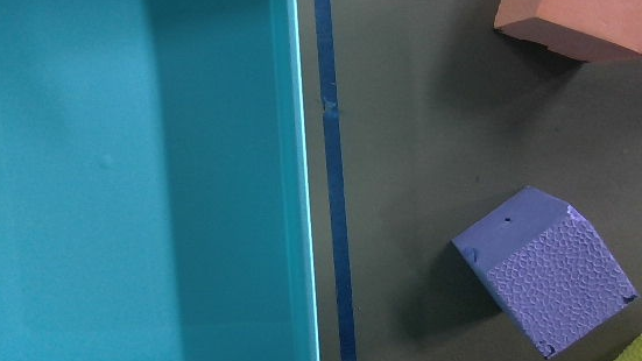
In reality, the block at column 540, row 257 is 6.4 cm wide.
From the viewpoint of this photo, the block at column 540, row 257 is 29.0 cm away.
